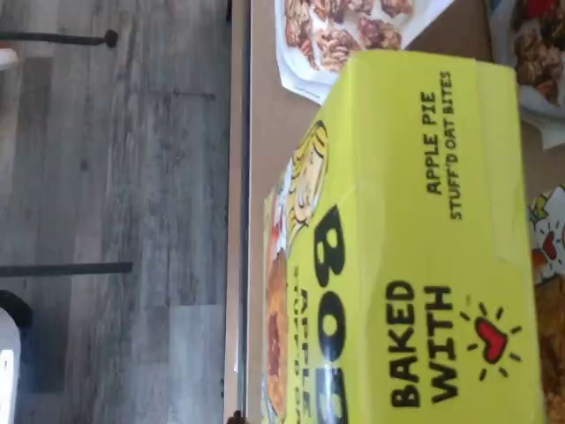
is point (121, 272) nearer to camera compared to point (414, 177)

No

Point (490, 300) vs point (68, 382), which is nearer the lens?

point (490, 300)

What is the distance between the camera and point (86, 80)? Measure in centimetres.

106.2

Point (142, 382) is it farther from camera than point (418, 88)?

Yes

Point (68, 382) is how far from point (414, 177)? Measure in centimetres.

93.2

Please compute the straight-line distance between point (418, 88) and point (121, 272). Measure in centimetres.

91.4

